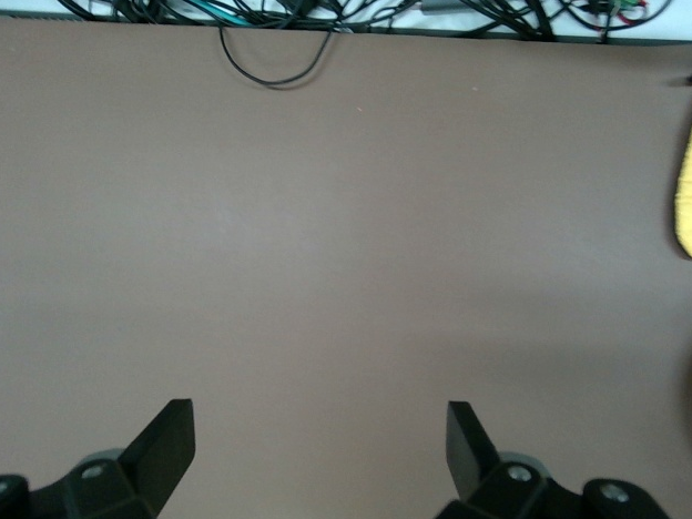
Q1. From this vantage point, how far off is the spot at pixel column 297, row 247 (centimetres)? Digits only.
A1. 59.3

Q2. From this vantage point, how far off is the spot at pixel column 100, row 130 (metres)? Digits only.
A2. 0.616

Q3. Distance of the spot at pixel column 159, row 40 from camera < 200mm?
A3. No

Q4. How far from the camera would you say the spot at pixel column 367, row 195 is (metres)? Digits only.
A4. 0.585

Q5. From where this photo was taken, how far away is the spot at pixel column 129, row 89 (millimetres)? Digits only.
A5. 612

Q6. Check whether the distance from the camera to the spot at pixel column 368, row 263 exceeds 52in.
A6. No

